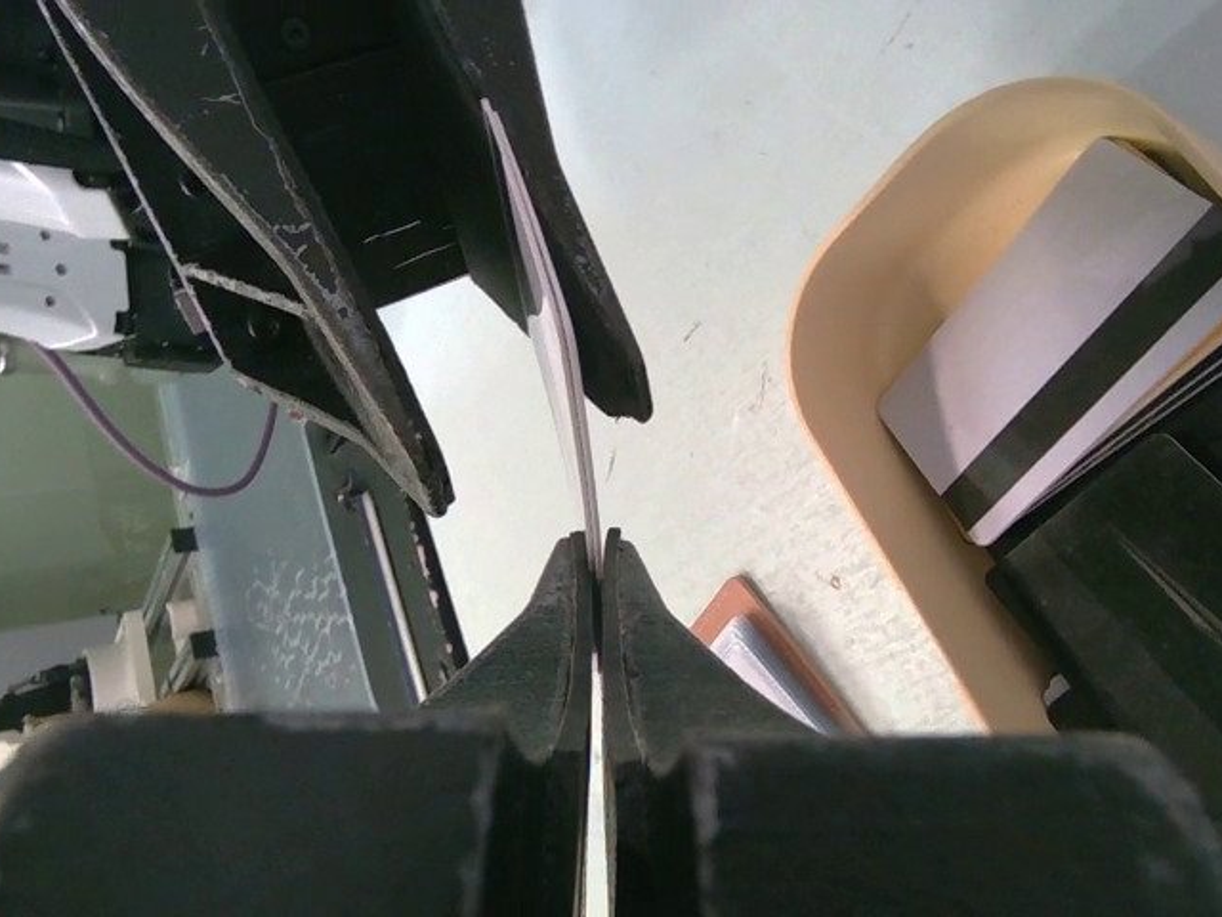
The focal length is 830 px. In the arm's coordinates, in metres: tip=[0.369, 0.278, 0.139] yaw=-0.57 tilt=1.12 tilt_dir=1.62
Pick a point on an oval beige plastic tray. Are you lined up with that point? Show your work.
Oval beige plastic tray: pixel (925, 234)
Where the gripper would land if lowered vertically: (871, 510)
Gap right in the image ~ -0.001 m
Gap up in the image ~ 0.072 m
Image right, in the arm's axes = (cos(yaw), sin(yaw)) = (cos(-0.57), sin(-0.57)) = (0.842, -0.540)
Image up, in the arm's axes = (-sin(yaw), cos(yaw)) = (0.540, 0.842)
Move = gap right * image right + gap up * image up = -0.001 * (0.842, -0.540) + 0.072 * (0.540, 0.842) = (0.038, 0.061) m
Target = tip + move = (0.369, 0.278) + (0.038, 0.061) = (0.407, 0.339) m
Distance to move = sqrt(0.038**2 + 0.061**2) = 0.072 m
Lined up (within 0.02 m)? 0.072 >= 0.02, so no
